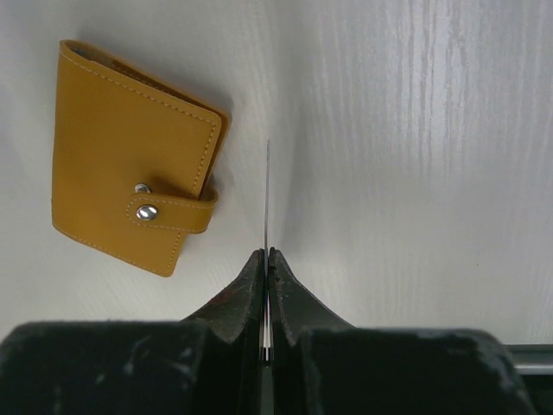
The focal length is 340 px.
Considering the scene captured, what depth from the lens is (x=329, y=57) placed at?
13.7 cm

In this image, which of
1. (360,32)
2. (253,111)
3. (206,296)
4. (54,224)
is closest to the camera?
(360,32)

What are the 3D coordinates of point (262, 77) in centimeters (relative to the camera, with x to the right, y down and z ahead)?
(-0.6, -5.7, 14.5)

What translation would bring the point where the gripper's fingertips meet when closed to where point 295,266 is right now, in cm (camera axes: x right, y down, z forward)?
(1.5, 1.3, 5.2)

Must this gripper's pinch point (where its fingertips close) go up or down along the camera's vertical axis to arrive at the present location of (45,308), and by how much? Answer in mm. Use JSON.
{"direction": "down", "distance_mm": 57}

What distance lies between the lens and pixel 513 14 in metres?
0.121

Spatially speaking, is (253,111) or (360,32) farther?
(253,111)

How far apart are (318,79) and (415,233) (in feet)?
0.304

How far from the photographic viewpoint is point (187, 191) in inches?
6.40

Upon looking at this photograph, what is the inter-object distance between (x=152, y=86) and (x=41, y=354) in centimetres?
14.0

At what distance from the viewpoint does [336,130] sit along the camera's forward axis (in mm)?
153

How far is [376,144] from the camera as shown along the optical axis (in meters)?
0.154

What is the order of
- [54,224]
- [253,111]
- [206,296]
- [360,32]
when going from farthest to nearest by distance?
1. [206,296]
2. [54,224]
3. [253,111]
4. [360,32]

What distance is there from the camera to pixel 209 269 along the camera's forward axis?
0.212 meters

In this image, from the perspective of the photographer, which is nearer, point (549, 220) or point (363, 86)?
point (363, 86)

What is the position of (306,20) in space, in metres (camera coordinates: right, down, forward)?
(0.012, -0.074, 0.131)

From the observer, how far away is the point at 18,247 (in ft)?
0.749

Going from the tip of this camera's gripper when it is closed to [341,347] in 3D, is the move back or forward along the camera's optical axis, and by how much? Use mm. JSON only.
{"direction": "back", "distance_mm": 117}

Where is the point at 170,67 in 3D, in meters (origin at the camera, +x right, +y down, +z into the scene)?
(-0.047, -0.063, 0.148)

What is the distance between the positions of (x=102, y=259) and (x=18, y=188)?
2.53 inches

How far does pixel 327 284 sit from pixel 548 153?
12.6cm

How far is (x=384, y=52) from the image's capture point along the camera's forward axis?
133 millimetres

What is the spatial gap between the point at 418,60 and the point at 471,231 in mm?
90

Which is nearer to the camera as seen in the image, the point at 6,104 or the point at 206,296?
the point at 6,104

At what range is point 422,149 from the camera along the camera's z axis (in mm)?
152

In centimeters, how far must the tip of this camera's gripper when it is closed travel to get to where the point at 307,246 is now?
4.7

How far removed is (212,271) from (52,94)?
0.128 meters
